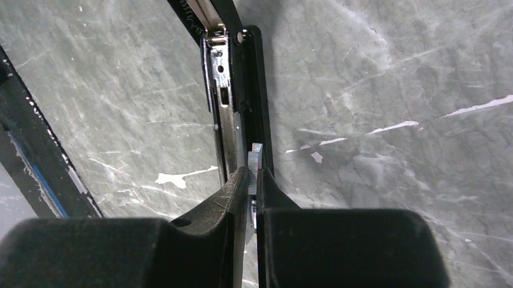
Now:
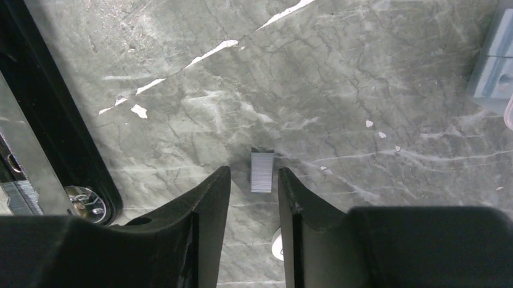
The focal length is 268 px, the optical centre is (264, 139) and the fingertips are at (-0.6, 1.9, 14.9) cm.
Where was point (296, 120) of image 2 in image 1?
[453, 194]
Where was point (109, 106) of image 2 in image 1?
[295, 148]
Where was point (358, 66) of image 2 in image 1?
out of view
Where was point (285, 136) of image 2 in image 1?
[438, 205]
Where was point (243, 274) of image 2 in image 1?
out of view
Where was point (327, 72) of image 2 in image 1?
[499, 162]
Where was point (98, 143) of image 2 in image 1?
[277, 172]
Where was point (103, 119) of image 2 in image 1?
[287, 156]
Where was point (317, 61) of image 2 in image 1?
[491, 151]
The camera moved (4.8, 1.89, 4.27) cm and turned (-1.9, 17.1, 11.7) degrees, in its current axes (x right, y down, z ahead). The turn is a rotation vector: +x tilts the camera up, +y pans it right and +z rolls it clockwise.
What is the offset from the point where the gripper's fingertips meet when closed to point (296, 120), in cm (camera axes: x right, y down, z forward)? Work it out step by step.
In image 1: (453, 194)
Lens distortion: small
Corrected for the turn = (453, 194) rotated by (1.9, -17.1, -11.7) degrees = (356, 151)
Parallax in x = 356 − 296 = 60 px
Pixels from centre = 356 − 264 = 92 px
Depth = (focal length × move right − pixels from centre × move ahead) / parallax = (268 × 4.8 − 92 × 4.27) / 60 = (1286.4 − 392.84) / 60 = 893.56 / 60 = 14.9 cm
Right of the camera = (x − centre x) × depth / focal length = (296 − 264) × 14.9 / 268 = 1.8 cm
Down from the camera = (y − centre y) × depth / focal length = (120 − 139) × 14.9 / 268 = -1.1 cm
From the fingertips = (right, down, depth) − fingertips = (1.8, -1.1, 14.9) − (-0.6, 1.9, 14.9) = (2.4, -3.0, 0.0) cm
Would the fingertips close on that exact spot? no
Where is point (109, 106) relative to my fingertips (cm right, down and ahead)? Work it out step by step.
In image 1: (295, 148)
Lens distortion: small
Corrected for the turn = (295, 148) rotated by (1.9, -17.1, -11.7) degrees = (215, 141)
Parallax in x = 215 − 109 = 106 px
Pixels from centre = 215 − 264 = -49 px
Depth = (focal length × move right − pixels from centre × move ahead) / parallax = (268 × 4.8 − (-49) × 4.27) / 106 = (1286.4 − (-209.23)) / 106 = 1495.63 / 106 = 14.1 cm
Right of the camera = (x − centre x) × depth / focal length = (109 − 264) × 14.1 / 268 = -8.2 cm
Down from the camera = (y − centre y) × depth / focal length = (106 − 139) × 14.1 / 268 = -1.7 cm
From the fingertips = (right, down, depth) − fingertips = (-8.2, -1.7, 14.1) − (-0.6, 1.9, 14.9) = (-7.6, -3.6, -0.8) cm
Would the fingertips close on that exact spot? no
